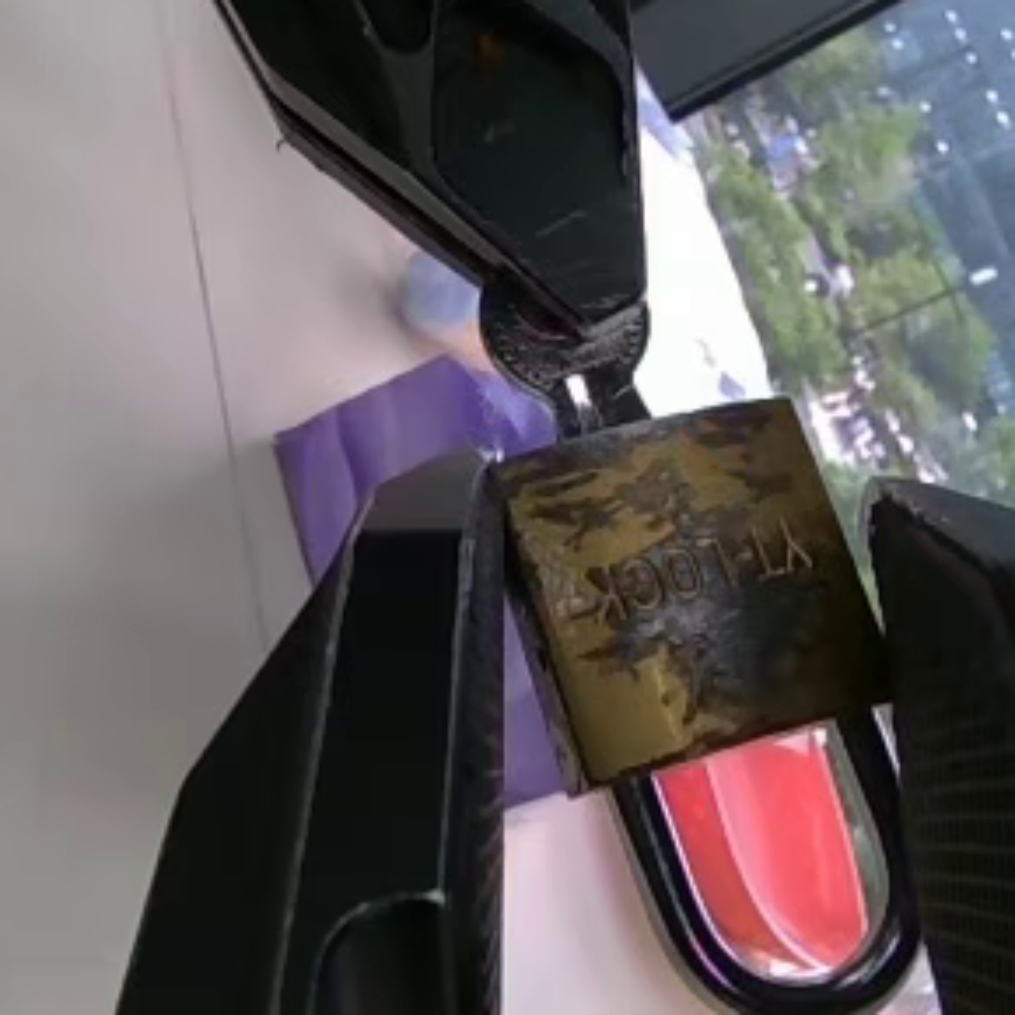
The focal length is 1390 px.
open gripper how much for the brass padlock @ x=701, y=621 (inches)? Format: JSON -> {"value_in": 0.9}
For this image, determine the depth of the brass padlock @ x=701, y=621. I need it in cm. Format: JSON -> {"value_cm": 9.6}
